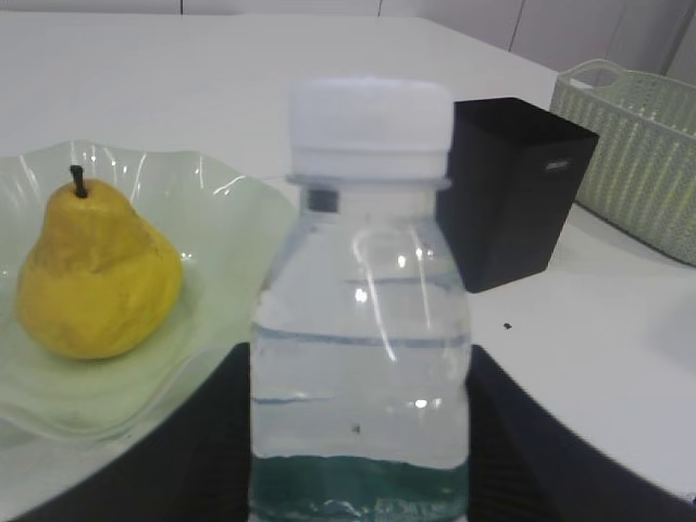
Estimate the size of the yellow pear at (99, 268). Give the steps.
True size: about 7.2 cm
Opposite edges: (48, 347), (136, 214)
Size in pixels = sqrt((136 - 48)^2 + (347 - 214)^2) = 159 px
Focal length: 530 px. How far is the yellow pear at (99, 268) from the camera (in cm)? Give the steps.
Depth = focal length * true size / size in pixels = 530 * 7.2 / 159 = 24.0 cm
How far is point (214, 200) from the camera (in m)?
0.34
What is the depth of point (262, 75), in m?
0.69
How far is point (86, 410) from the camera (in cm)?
23.3
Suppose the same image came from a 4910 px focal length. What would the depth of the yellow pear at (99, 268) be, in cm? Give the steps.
Depth = focal length * true size / size in pixels = 4910 * 7.2 / 159 = 222.3 cm
